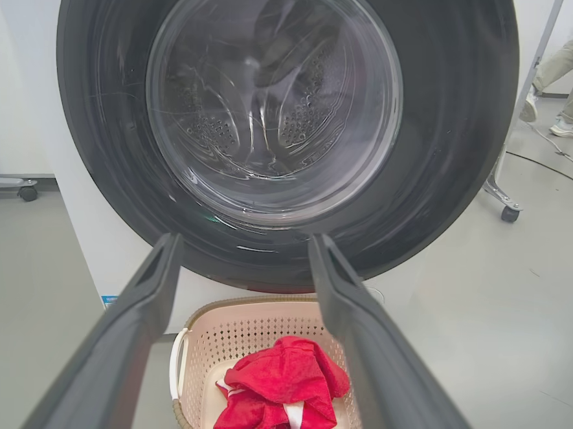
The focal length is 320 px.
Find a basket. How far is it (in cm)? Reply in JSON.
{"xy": [235, 327], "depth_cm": 53.7}
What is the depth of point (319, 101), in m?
0.41
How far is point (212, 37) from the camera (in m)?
0.37
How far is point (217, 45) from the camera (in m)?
0.38
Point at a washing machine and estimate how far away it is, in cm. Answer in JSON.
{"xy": [273, 99], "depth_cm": 41.5}
